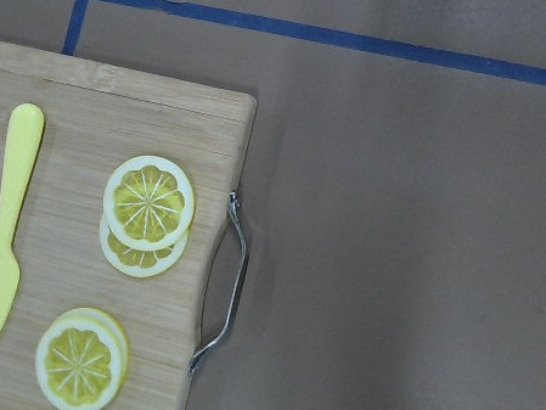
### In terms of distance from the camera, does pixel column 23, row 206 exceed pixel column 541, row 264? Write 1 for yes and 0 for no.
1

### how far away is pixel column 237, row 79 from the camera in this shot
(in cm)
37.1 cm

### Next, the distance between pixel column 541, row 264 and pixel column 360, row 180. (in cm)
12.0 cm

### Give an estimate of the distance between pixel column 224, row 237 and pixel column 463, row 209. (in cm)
15.3 cm

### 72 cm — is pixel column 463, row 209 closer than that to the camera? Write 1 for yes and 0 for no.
1

